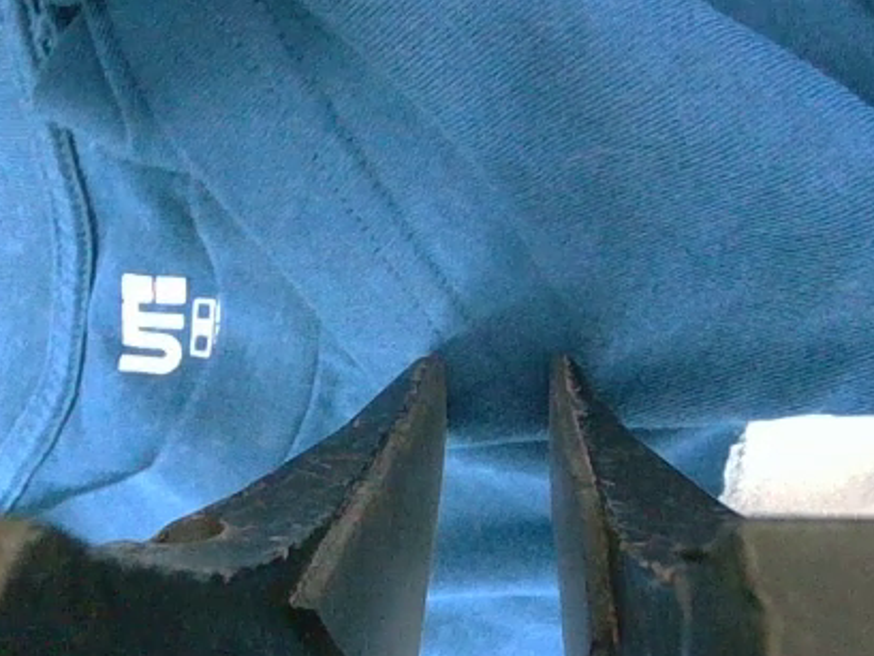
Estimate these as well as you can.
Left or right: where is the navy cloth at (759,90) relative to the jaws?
Right.
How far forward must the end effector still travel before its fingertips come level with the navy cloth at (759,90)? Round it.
1 cm.
